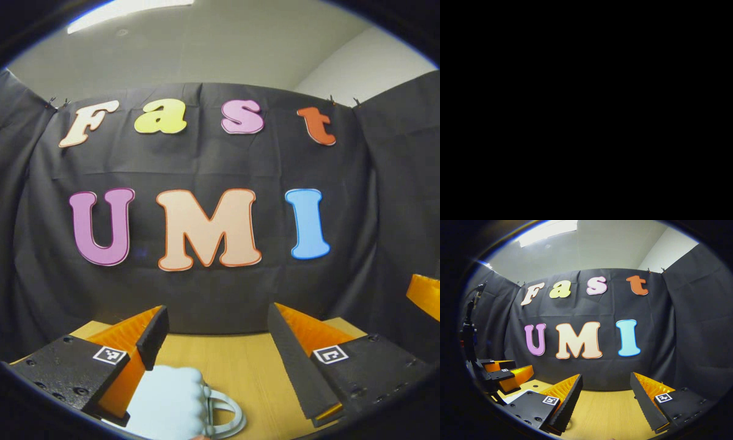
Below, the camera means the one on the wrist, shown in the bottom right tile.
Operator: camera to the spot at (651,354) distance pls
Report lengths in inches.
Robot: 22.6 in
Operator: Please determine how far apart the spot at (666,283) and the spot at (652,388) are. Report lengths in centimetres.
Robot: 108.3 cm
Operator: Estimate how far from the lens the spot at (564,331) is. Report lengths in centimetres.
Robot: 75.9 cm
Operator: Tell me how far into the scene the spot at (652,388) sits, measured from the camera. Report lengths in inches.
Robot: 2.9 in
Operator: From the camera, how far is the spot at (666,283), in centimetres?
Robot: 62.1 cm
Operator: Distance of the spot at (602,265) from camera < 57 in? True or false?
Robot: false
